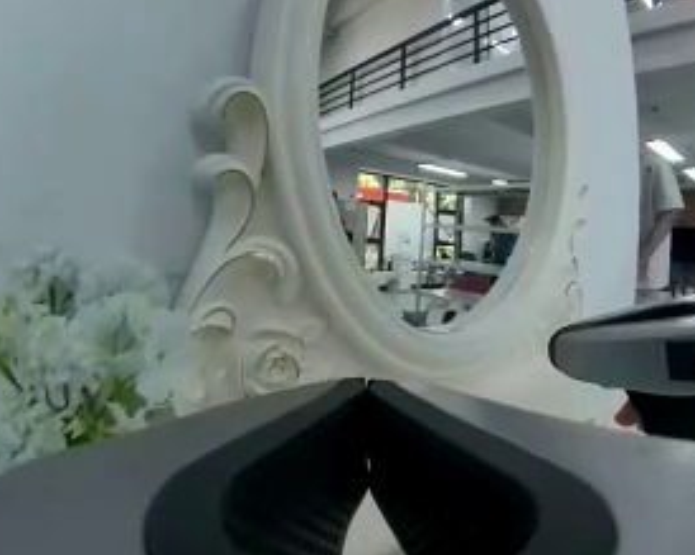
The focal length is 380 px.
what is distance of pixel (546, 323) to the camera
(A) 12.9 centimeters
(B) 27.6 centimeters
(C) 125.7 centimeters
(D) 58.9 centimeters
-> D
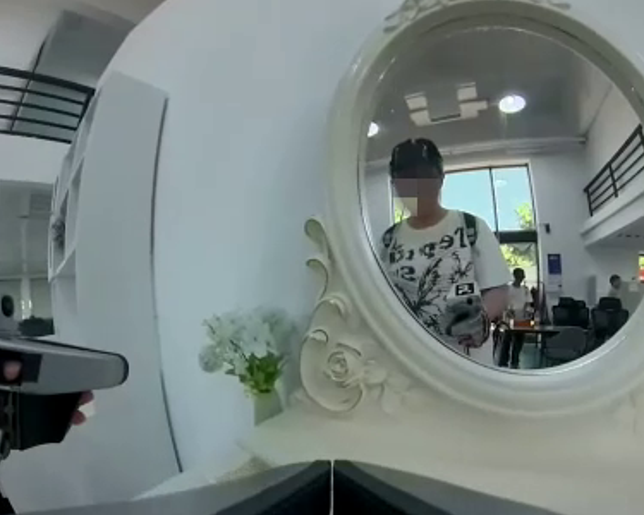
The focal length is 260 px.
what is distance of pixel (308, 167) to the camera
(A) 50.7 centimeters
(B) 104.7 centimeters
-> A
